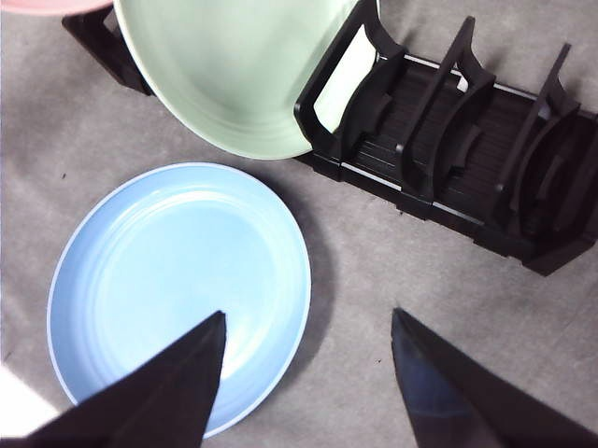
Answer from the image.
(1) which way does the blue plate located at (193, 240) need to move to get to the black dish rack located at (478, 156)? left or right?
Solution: right
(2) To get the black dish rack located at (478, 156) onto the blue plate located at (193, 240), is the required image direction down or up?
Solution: down
